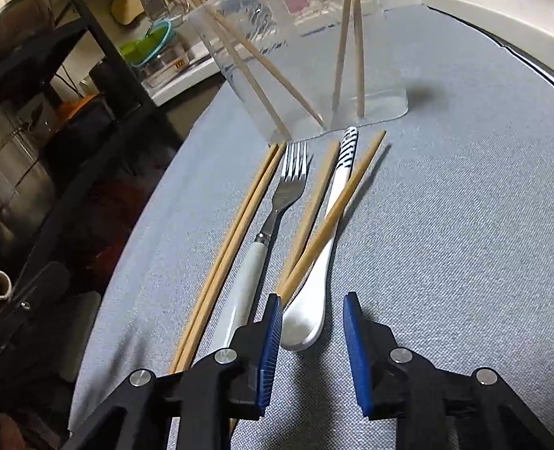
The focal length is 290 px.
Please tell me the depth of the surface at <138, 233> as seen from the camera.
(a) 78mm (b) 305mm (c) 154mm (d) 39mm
(b)
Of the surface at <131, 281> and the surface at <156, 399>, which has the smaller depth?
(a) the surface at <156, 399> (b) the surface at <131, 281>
(a)
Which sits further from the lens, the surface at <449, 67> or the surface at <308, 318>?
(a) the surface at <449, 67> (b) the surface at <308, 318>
(a)
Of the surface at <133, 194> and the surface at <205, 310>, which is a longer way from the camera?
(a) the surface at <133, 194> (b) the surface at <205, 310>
(a)
